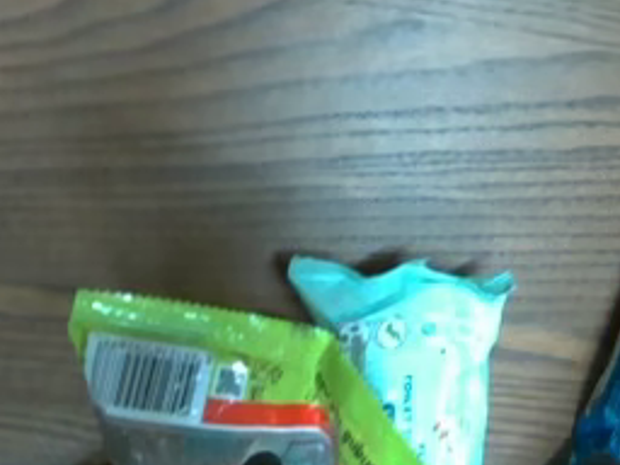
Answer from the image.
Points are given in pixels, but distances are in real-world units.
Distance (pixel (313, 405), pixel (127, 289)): 0.095 m.
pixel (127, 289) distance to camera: 0.318 m.
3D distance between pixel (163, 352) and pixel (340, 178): 0.104 m.
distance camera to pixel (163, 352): 0.251 m.
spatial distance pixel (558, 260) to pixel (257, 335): 0.139 m.
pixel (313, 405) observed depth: 0.267 m.
